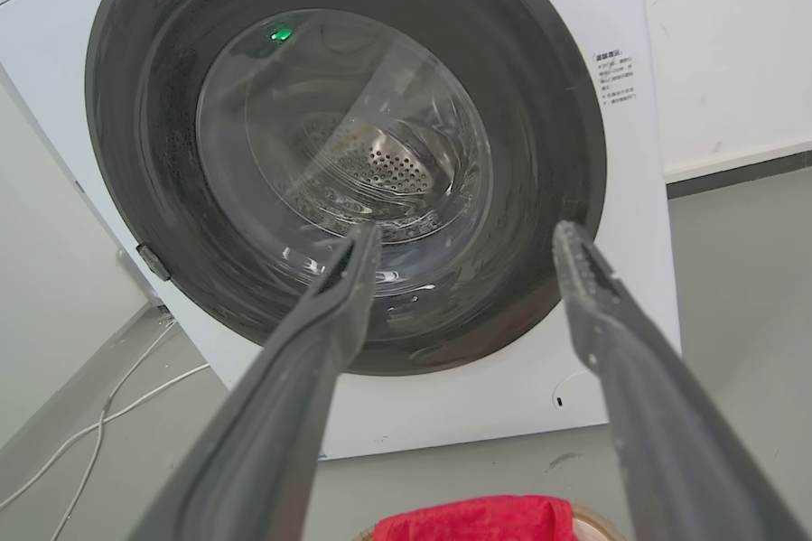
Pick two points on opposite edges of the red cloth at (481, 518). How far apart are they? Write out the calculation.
Physical size: about 18.8 cm
Endpoints: (388, 518), (572, 518)
Apparent size = 572 - 388 = 184 px
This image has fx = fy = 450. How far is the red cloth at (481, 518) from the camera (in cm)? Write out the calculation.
Depth = focal length * physical size / apparent size = 450 * 18.8 / 184 = 46.0 cm
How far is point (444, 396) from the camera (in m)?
0.61
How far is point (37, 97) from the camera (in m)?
0.44
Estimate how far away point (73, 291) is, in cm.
112.5
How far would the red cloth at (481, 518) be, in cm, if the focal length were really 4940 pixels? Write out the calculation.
Depth = focal length * physical size / apparent size = 4940 * 18.8 / 184 = 504.7 cm
